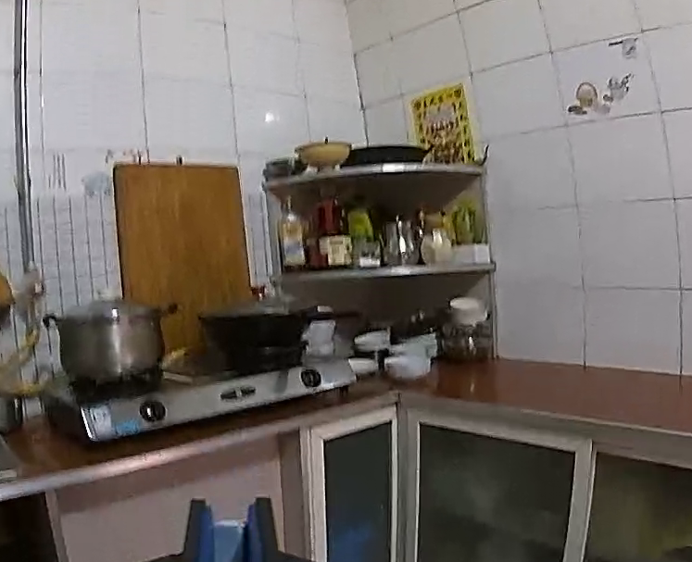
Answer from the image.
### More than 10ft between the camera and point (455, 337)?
No

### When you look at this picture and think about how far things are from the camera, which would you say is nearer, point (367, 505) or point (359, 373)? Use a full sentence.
Between point (367, 505) and point (359, 373), the one that comes first in depth is point (367, 505).

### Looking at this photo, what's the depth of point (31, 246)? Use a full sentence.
Along the camera's viewing axis, point (31, 246) is 4.5ft out.

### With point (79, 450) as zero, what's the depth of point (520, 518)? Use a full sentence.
The range offset of point (520, 518) beyond point (79, 450) is 0.7ft.

